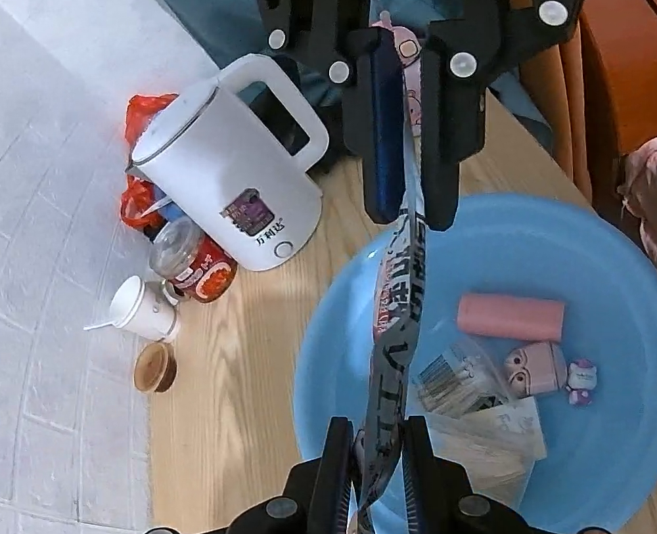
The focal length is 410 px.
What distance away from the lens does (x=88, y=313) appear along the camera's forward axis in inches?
18.47

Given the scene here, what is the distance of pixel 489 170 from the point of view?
0.46 meters

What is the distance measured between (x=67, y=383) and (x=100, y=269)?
0.621ft

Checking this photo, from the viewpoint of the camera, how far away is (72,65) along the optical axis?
555 millimetres

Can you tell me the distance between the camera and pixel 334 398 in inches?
11.13

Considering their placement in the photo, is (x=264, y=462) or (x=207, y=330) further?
(x=207, y=330)

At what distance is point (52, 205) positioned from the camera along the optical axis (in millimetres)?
485

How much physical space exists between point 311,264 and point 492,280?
21.7 centimetres

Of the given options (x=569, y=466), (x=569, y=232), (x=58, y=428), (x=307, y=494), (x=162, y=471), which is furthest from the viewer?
(x=162, y=471)

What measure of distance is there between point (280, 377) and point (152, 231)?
14.62 inches

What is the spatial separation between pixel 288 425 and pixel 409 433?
0.983ft

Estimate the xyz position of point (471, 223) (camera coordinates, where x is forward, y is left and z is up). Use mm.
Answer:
(323, -118, 38)

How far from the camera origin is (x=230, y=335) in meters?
0.48

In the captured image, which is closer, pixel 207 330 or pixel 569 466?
pixel 569 466

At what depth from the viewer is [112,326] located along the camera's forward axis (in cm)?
49.7

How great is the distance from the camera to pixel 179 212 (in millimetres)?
546

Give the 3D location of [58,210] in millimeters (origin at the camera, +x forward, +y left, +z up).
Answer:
(492, 395, 95)
